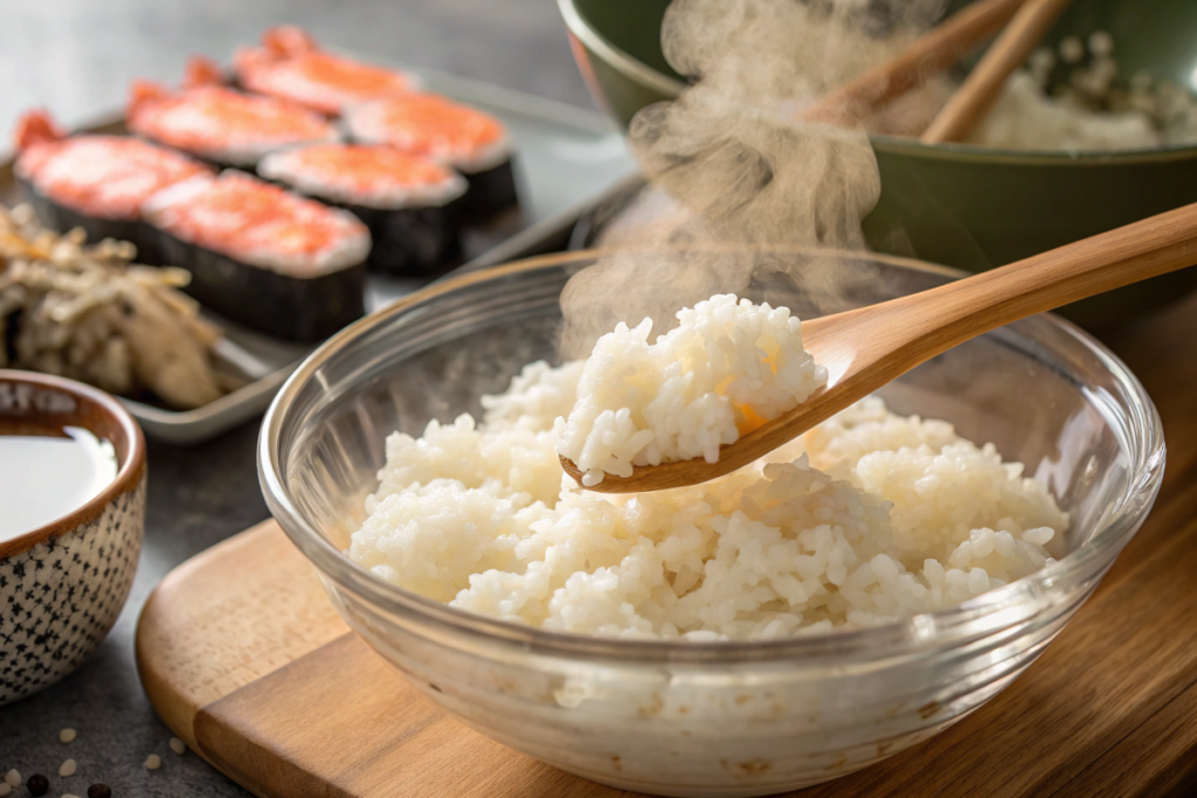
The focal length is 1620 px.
the white steamed rice @ (x=701, y=539) len: 5.3 in
